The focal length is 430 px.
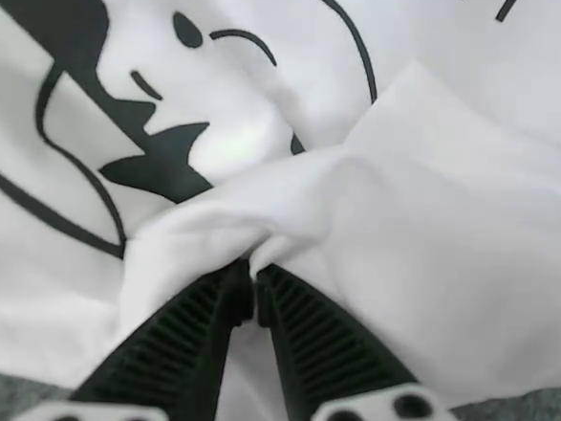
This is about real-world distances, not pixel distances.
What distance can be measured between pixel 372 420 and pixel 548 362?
0.088 meters

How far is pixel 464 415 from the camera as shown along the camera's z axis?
0.442 feet

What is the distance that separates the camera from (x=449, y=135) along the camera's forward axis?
131mm

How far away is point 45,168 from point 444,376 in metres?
0.130

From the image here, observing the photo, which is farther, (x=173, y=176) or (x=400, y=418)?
(x=173, y=176)

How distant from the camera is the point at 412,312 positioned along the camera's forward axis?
13.1cm

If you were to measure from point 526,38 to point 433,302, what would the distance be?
0.089 m

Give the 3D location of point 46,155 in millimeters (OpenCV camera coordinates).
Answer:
(-64, -15, 119)

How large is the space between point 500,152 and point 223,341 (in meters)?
0.096

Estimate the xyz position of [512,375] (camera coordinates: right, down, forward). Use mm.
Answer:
(70, 50, 132)

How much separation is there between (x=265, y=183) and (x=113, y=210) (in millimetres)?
45

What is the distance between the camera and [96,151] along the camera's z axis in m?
0.122

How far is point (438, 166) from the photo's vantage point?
13.1cm

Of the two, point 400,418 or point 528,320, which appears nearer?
point 400,418

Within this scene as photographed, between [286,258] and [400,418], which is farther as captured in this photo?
[286,258]

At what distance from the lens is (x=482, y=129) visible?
13.1 cm

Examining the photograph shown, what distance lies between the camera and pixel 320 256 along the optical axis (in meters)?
0.132

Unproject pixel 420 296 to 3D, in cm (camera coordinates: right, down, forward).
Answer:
(4.2, 2.6, 13.1)

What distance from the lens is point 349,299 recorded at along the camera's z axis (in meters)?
0.131

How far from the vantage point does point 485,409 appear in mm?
136
